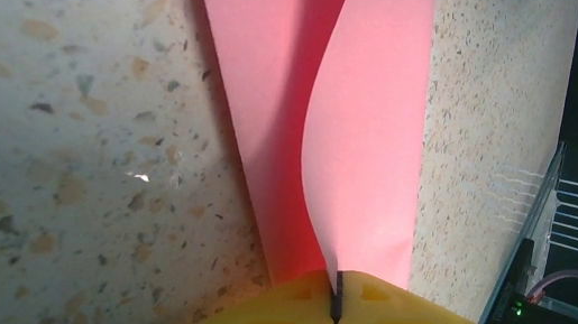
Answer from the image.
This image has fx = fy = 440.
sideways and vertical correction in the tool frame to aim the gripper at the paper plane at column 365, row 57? It's 0.3 inches to the right and 1.6 inches up.
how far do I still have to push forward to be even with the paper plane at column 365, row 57 Close to 1.5 inches.
